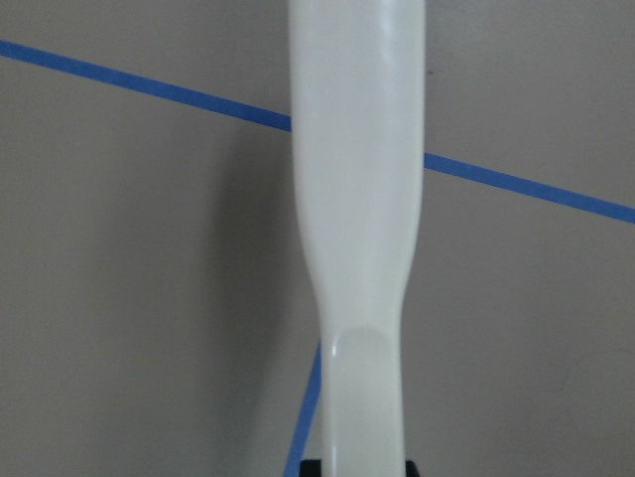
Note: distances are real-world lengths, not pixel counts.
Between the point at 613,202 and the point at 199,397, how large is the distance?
1.055 feet

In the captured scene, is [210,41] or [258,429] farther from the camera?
[258,429]

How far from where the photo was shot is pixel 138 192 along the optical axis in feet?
1.03

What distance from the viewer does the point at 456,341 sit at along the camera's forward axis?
0.33 meters

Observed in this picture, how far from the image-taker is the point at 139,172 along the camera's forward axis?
0.31m

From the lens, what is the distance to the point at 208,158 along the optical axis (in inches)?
12.30

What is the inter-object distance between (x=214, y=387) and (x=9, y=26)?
0.28 m

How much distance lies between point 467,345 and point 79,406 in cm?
28.2

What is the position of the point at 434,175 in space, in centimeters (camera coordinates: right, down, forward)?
(7.9, -4.2, 31.4)

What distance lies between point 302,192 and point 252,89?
208mm

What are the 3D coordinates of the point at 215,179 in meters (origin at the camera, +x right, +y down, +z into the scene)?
(-0.070, -0.039, 0.314)

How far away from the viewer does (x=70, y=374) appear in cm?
32.7

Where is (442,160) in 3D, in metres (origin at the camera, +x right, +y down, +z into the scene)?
(0.084, -0.052, 0.313)

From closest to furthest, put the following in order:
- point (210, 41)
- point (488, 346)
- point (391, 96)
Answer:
point (391, 96) → point (210, 41) → point (488, 346)

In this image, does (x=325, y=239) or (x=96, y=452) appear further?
(x=96, y=452)

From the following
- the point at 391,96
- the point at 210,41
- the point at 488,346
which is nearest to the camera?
the point at 391,96

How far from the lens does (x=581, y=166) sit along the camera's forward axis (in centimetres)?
31.4

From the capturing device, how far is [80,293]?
1.054ft

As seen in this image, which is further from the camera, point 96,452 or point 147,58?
point 96,452

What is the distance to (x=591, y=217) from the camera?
318 millimetres

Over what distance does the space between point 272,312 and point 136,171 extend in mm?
135

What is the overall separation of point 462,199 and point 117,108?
242 mm

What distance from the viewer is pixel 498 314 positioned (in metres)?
0.33
